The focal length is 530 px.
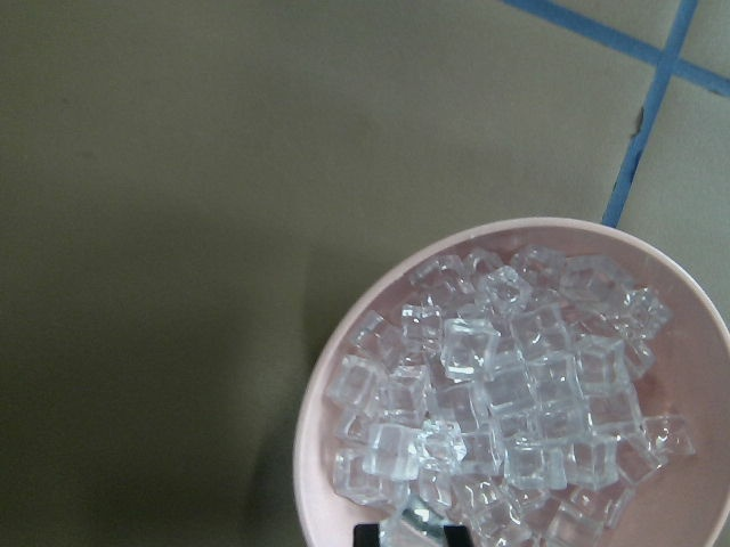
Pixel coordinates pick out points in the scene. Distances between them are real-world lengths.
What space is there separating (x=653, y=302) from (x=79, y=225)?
0.294 meters

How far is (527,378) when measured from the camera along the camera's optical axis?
0.256 metres

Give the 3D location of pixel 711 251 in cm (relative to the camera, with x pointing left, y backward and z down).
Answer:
(-21.9, -33.4, -1.3)

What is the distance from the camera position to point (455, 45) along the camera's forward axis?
29.5 centimetres

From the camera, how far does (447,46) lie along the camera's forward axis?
0.295 m

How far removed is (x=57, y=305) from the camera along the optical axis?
0.286 meters

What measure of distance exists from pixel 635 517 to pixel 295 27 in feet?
1.023

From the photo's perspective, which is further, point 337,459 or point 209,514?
point 209,514

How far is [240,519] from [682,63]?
380 mm

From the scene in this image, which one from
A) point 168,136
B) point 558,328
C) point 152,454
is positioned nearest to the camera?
point 558,328

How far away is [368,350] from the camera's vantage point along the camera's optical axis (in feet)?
0.888

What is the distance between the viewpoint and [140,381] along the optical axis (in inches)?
11.69

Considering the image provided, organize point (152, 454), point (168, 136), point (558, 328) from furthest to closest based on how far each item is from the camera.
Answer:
point (152, 454) → point (168, 136) → point (558, 328)

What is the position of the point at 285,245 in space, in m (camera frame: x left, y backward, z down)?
(0.046, -0.298, -0.015)

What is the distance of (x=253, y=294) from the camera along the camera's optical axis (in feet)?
0.981

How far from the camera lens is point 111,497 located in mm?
303

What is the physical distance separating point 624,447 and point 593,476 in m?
0.022

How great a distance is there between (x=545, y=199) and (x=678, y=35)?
0.125m

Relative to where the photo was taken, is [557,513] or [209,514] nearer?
[557,513]

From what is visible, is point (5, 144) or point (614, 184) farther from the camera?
point (614, 184)

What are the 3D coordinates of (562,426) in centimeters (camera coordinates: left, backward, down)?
(-9.7, -26.1, 7.7)

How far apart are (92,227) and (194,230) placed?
0.053 meters

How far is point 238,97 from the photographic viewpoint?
0.284 m
